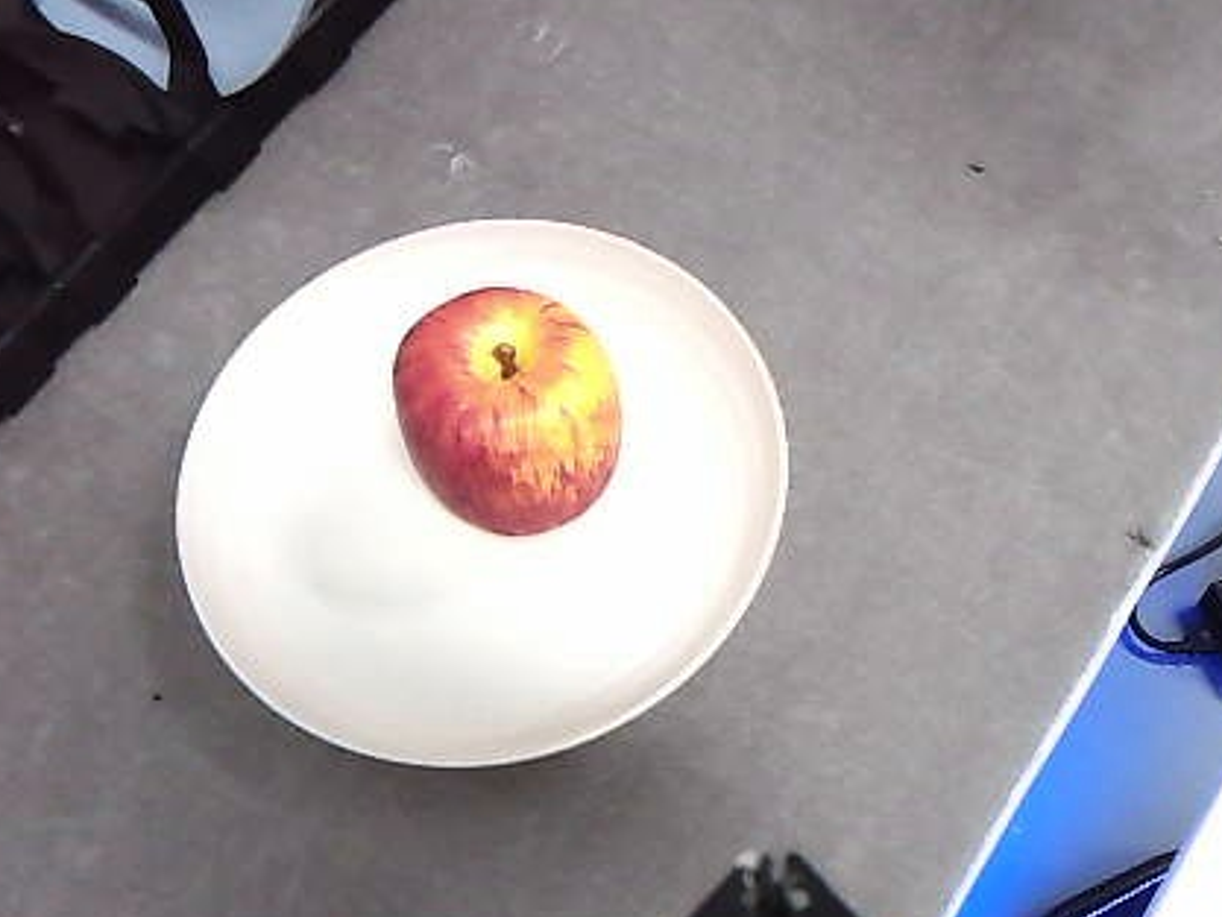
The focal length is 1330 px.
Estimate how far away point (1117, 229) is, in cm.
49.4
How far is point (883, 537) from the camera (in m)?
0.45
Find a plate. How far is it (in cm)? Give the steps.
Location: (397, 631)
Opposite edges: (177, 493), (786, 493)
Size in pixels = 786 - 177 = 609 px
True size ≈ 20.1 cm
Depth = focal length * true size / size in pixels = 1330 * 20.1 / 609 = 43.9 cm
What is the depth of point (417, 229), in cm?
50.7
